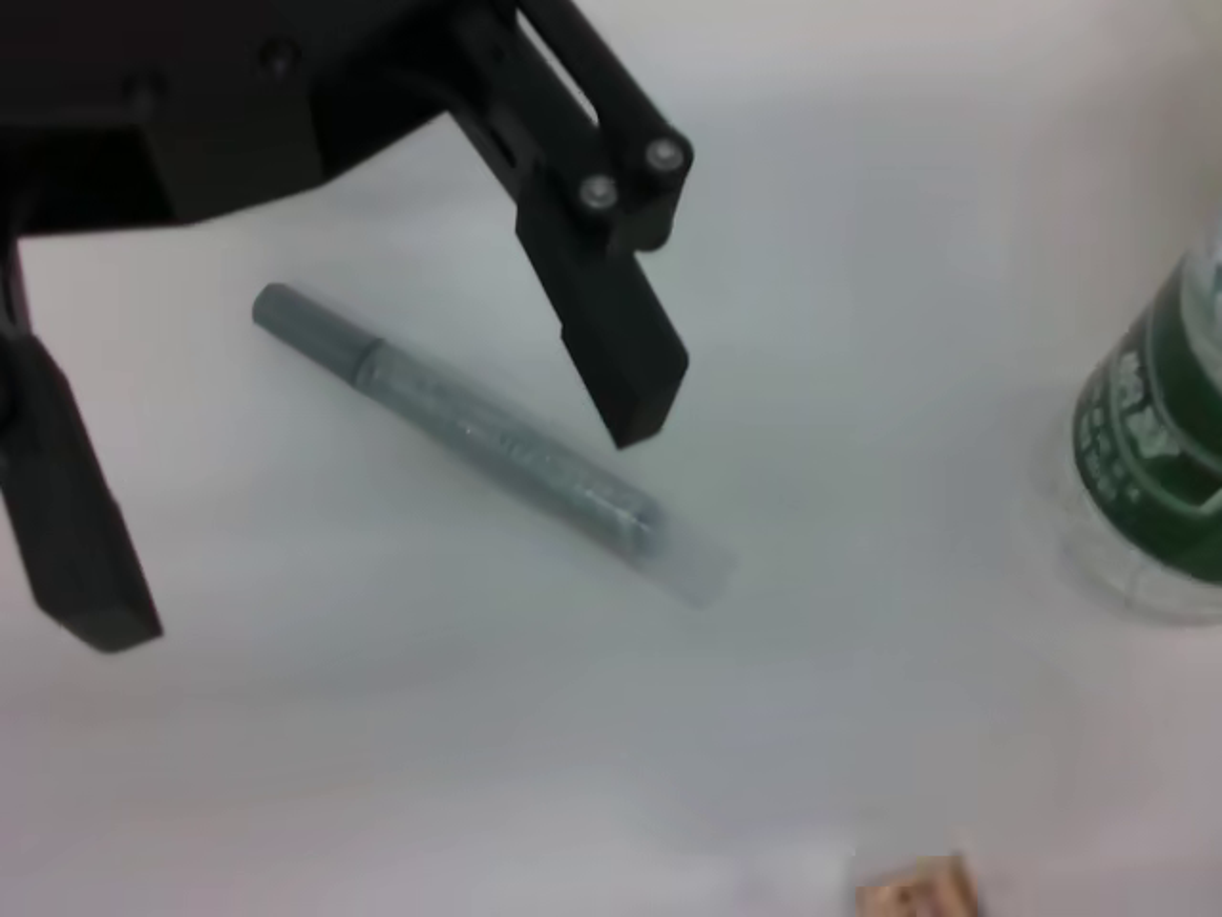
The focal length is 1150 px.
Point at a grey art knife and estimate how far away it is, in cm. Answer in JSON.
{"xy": [480, 440], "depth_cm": 26.3}
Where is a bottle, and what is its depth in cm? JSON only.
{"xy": [1156, 461], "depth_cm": 21.3}
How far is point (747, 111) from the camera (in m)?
0.317
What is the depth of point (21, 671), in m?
0.250
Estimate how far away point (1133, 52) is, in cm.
32.6
